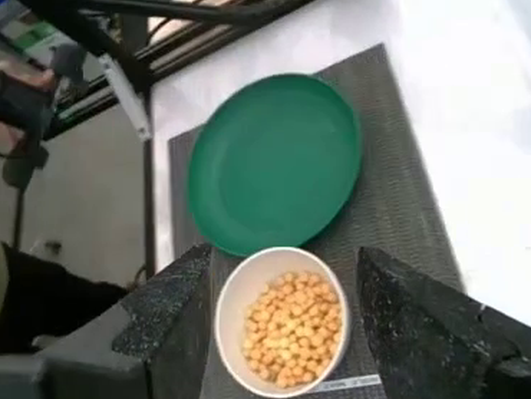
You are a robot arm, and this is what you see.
From the wrist camera view, how far is the bowl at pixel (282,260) from the fingertips, in inches?
~16.9 inches
